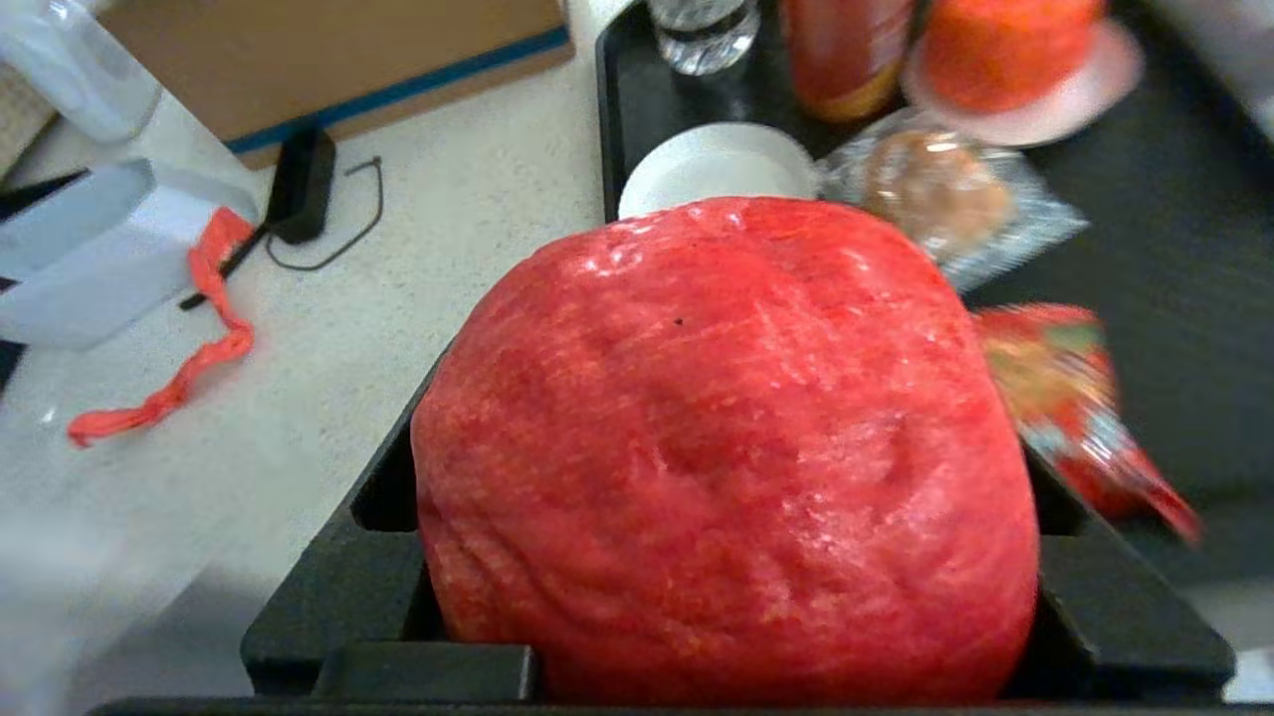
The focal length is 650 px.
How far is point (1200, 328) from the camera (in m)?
0.267
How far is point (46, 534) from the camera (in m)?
0.372
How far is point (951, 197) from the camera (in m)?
0.287
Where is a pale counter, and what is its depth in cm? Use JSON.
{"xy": [448, 218], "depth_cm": 41.5}
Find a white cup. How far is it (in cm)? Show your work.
Pixel: (717, 165)
Edge pixels: (629, 175), (810, 155)
Size in the image = √((810 - 629)² + (175 - 155)²) = 182 px
True size ≈ 10.2 cm
Distance = focal length · true size / size in the image = 650 · 10.2 / 182 = 36.4 cm
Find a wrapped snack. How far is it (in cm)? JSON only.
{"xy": [934, 190], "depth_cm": 28.9}
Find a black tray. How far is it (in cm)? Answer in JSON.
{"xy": [1145, 200], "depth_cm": 29.7}
